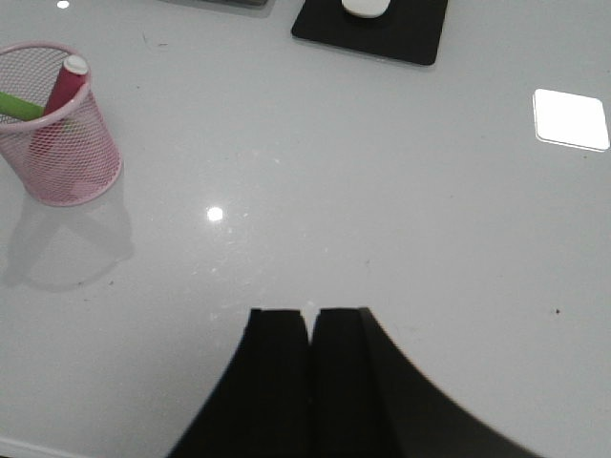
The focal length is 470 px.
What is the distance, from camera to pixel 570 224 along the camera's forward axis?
411 mm

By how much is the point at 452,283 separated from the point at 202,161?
0.24 metres

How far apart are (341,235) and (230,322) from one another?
116mm

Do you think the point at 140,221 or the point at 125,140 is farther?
the point at 125,140

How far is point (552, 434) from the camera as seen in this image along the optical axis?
31.9 cm

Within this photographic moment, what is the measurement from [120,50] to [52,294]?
0.913 ft

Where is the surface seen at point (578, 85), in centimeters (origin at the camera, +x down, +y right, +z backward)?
(-14.2, 29.5, -50.8)

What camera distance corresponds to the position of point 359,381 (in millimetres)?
89

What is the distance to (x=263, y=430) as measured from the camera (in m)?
0.07

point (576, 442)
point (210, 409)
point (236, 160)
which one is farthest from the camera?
point (236, 160)

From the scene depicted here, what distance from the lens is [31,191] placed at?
383mm

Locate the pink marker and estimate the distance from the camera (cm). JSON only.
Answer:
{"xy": [60, 88], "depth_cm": 33.0}

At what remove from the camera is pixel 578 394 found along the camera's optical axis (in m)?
0.33

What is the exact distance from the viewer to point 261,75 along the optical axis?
49.3cm

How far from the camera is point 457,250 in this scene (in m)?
0.39

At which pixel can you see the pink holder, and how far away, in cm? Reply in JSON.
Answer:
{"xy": [60, 134], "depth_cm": 33.8}

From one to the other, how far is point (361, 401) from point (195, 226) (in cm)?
32.6

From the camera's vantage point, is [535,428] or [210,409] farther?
[535,428]

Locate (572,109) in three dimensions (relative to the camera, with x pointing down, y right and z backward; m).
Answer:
(-0.112, 0.277, -0.488)
